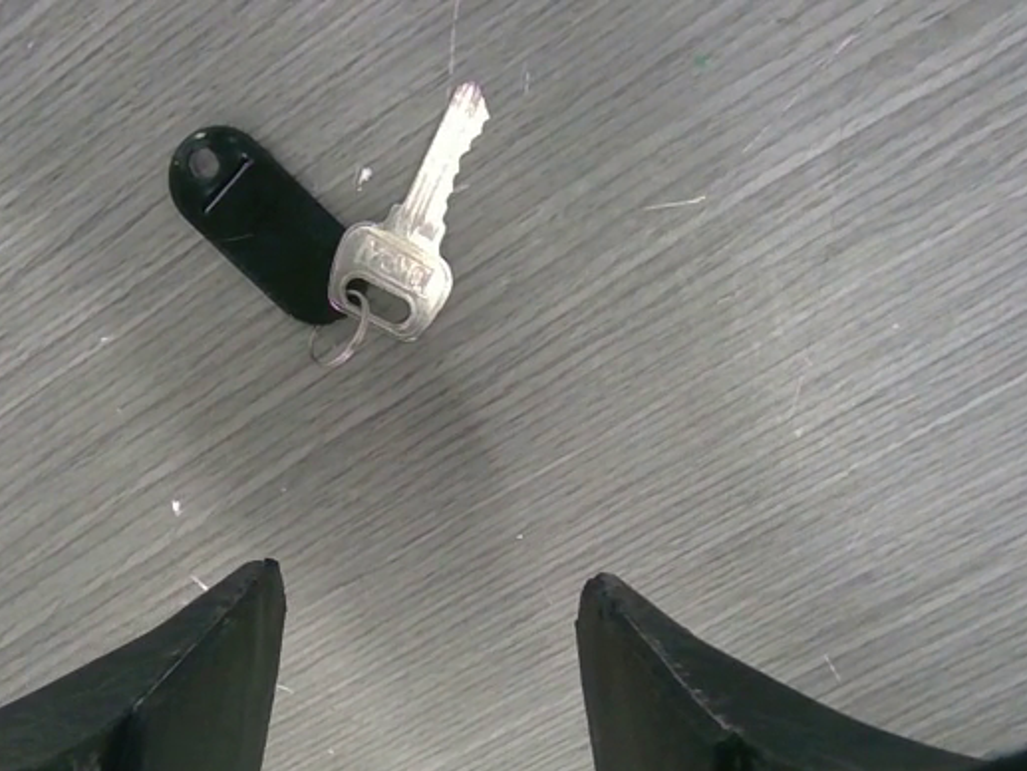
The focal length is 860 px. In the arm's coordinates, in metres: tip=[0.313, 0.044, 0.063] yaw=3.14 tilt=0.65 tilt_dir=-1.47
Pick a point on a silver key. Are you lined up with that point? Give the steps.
Silver key: pixel (388, 257)
Going straight down, the gripper lands at: (448, 513)
Gap right in the picture ≈ -0.012 m
Gap up in the picture ≈ 0.058 m
Picture right, in the arm's axes = (cos(yaw), sin(yaw)) = (cos(3.14), sin(3.14)) = (-1.000, 0.002)
Picture up, in the arm's axes = (-sin(yaw), cos(yaw)) = (-0.002, -1.000)
Move = gap right * picture right + gap up * picture up = -0.012 * (-1.000, 0.002) + 0.058 * (-0.002, -1.000) = (0.012, -0.058) m
New position = tip + move = (0.313, 0.044) + (0.012, -0.058) = (0.325, -0.014) m
Length of the move = sqrt(0.012^2 + (-0.058)^2) = 0.059 m
Lined up (within 0.02 m)? 0.059 >= 0.02, so no
